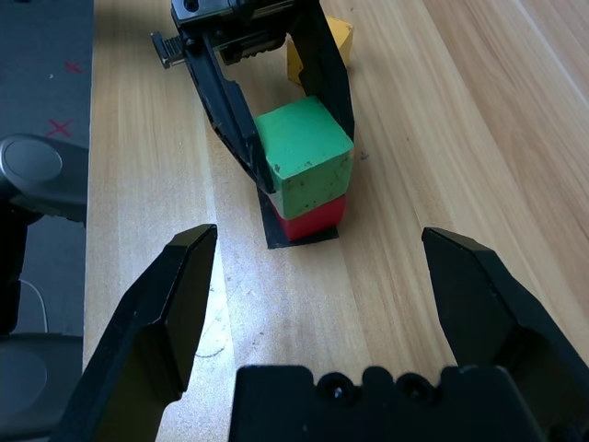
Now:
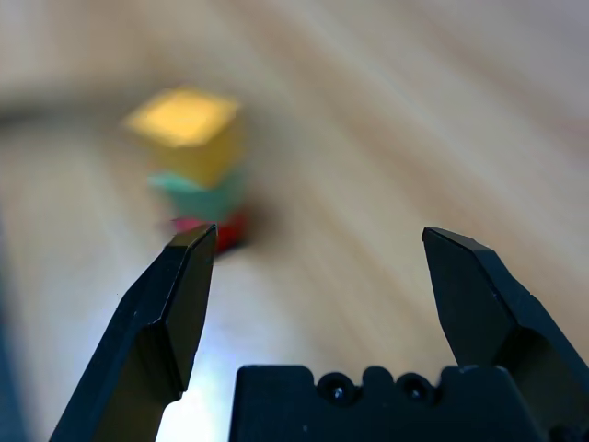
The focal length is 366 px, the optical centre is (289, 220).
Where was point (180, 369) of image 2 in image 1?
on the gripper
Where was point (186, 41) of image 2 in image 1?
out of view
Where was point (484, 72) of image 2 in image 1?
out of view
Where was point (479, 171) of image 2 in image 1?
out of view
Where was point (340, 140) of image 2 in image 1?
[476, 138]
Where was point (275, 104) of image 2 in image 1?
[409, 71]
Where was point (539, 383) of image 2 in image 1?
on the gripper
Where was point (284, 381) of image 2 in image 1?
on the gripper
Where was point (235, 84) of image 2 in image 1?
[367, 34]
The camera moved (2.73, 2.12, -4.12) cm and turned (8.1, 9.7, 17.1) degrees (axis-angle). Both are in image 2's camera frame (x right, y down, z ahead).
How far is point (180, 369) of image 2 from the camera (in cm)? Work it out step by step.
Same point in image 1: it moves with the camera, so can't triangulate
Estimated depth ≈ 8.9 cm
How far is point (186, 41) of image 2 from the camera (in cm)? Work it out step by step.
Same point in image 1: out of view, so can't triangulate
Estimated depth ≈ 43.9 cm
